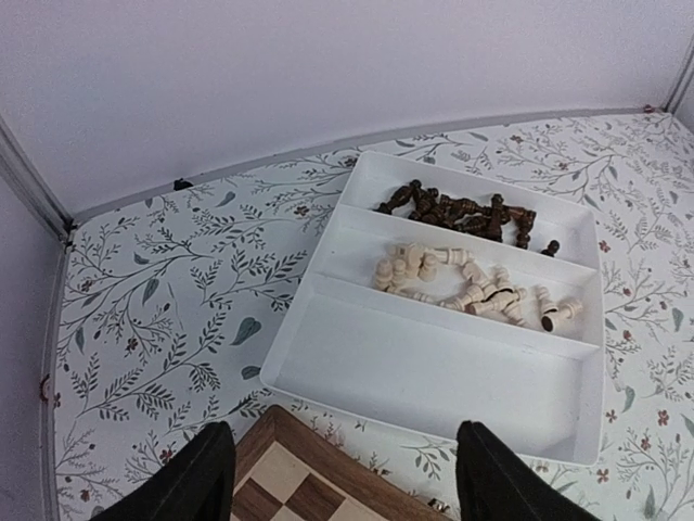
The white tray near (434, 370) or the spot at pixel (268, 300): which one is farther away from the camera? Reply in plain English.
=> Between the white tray near (434, 370) and the spot at pixel (268, 300), the object deeper in the scene is the spot at pixel (268, 300).
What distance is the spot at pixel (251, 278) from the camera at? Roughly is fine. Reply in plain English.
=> The z-distance from the camera to the spot at pixel (251, 278) is 14 inches.
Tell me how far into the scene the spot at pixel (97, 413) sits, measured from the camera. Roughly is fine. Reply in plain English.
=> The depth of the spot at pixel (97, 413) is 11 inches.
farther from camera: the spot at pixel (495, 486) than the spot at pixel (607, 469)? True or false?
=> False.
